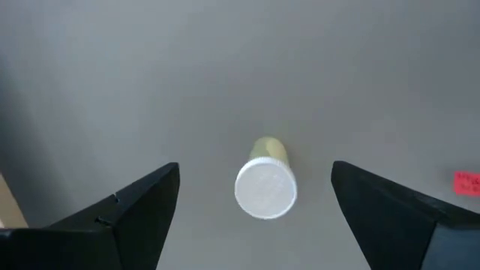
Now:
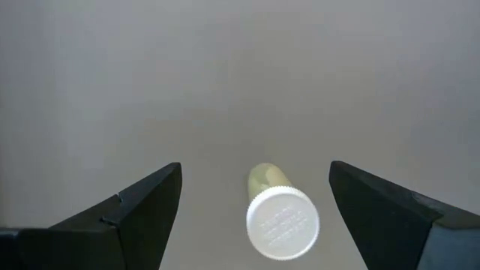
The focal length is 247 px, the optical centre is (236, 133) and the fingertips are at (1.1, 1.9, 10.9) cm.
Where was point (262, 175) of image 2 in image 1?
[263, 148]
